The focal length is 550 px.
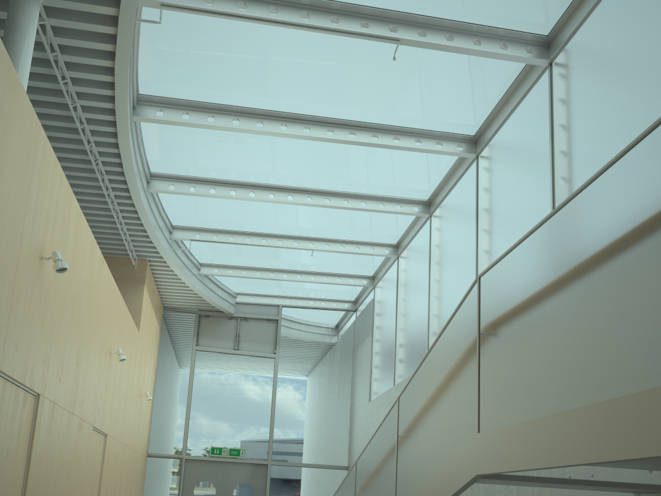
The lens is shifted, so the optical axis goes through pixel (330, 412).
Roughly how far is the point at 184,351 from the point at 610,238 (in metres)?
11.8

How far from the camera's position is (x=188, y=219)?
382 inches

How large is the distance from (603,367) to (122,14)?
16.7ft

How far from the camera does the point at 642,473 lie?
403 centimetres

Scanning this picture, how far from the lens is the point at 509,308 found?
3.04 m

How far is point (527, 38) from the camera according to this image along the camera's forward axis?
5754mm

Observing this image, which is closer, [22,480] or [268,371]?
[22,480]

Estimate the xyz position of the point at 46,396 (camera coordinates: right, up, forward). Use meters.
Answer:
(-2.67, 0.14, 5.16)

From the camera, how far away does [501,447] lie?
2965mm

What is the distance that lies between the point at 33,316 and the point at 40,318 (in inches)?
6.3

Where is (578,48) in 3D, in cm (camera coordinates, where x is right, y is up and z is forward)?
(242, 355, 535)

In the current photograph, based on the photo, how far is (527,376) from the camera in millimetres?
2798

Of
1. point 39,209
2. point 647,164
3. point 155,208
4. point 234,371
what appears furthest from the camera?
point 234,371

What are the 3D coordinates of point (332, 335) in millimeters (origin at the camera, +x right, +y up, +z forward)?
(57, 1941, 13881)

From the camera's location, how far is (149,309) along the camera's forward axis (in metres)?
10.9

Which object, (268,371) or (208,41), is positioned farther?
(268,371)

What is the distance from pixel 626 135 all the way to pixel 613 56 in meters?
0.86

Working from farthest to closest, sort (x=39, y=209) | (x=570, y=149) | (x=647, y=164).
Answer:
(x=570, y=149)
(x=39, y=209)
(x=647, y=164)

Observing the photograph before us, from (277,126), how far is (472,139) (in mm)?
2648

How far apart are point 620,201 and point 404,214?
23.9 feet

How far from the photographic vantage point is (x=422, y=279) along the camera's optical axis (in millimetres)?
9280

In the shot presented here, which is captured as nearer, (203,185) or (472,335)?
(472,335)

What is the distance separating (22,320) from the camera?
4.42 meters
